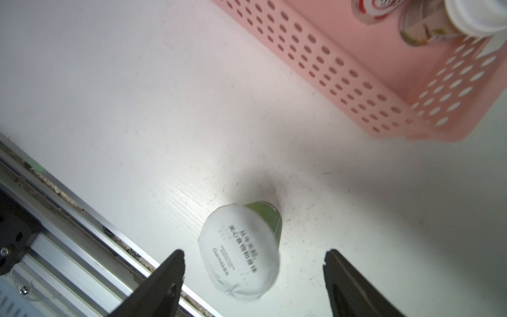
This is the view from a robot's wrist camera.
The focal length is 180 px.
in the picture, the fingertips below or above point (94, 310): above
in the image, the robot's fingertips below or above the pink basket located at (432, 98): below
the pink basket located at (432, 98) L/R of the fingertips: right
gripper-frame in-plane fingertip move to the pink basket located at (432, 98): right: 18 centimeters / up: 6 centimeters
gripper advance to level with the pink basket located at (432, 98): 12 centimeters
